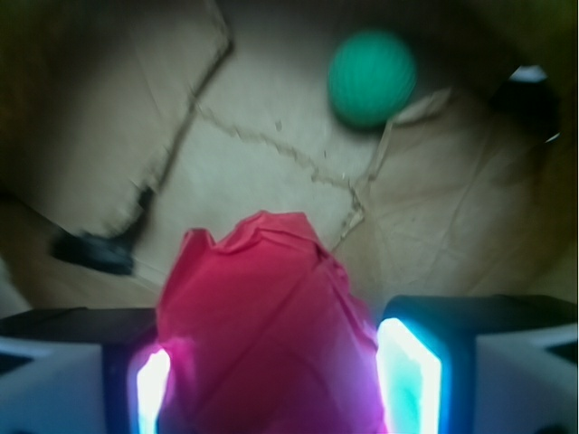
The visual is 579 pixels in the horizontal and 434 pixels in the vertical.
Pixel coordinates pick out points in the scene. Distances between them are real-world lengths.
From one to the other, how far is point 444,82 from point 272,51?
0.299 ft

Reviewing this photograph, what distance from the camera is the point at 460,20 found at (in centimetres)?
13.3

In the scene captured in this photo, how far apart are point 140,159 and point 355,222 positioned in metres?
0.12

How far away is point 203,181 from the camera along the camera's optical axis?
16.7 cm

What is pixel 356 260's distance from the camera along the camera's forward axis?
16.4cm

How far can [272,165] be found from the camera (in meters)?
0.16

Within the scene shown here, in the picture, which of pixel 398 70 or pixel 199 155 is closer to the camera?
pixel 398 70

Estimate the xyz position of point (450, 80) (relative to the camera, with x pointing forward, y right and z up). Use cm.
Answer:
(14.6, 9.0, 7.2)

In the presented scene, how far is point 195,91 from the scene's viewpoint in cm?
16.2

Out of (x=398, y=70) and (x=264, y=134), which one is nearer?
(x=398, y=70)

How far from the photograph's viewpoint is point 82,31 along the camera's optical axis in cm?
16.2

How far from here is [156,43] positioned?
0.525 feet

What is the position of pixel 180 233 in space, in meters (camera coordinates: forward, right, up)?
(0.169, -0.054, -0.007)

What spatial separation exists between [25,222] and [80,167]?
4.8 centimetres

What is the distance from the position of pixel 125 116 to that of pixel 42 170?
62 mm

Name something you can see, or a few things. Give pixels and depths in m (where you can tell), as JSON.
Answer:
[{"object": "red paper", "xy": [267, 307]}, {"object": "ball", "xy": [372, 78], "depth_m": 0.122}]

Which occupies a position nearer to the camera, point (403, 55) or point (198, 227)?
point (403, 55)

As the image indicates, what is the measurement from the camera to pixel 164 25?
6.25 inches
